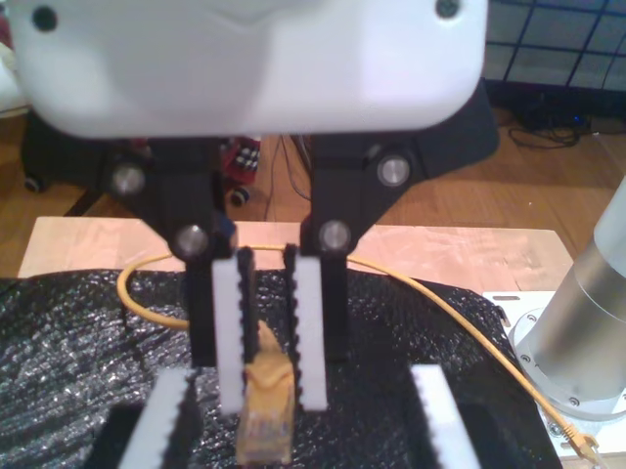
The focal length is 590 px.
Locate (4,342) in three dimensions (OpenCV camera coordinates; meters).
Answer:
(-0.228, 0.076, 0.444)

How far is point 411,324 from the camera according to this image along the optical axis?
52.1 centimetres

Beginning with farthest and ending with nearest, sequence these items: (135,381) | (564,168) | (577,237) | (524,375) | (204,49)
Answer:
1. (564,168)
2. (577,237)
3. (524,375)
4. (135,381)
5. (204,49)

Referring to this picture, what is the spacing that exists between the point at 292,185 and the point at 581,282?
4.823ft

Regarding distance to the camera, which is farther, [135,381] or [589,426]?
[589,426]

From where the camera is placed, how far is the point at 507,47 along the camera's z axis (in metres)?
2.301

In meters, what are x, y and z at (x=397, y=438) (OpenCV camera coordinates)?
(0.061, 0.147, 0.441)

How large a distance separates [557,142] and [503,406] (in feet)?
6.881

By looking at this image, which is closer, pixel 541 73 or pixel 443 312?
pixel 443 312

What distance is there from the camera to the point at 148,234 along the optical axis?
64.6 cm

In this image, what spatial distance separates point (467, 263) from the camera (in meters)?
0.684

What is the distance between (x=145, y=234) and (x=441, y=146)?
1.800 ft

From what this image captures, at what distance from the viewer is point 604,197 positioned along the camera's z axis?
211.9 centimetres

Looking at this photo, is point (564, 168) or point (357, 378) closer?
point (357, 378)

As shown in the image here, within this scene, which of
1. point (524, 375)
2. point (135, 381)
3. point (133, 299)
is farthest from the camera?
point (524, 375)

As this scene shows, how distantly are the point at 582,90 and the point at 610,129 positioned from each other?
20.4cm

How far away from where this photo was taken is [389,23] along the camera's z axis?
108 mm

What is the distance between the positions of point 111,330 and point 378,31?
0.411 meters

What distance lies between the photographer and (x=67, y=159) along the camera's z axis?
139 mm

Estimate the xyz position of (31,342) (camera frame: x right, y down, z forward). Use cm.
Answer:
(-21.0, 7.7, 44.7)

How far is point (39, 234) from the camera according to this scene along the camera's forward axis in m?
0.626

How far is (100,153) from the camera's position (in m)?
0.139

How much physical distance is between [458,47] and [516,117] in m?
2.498
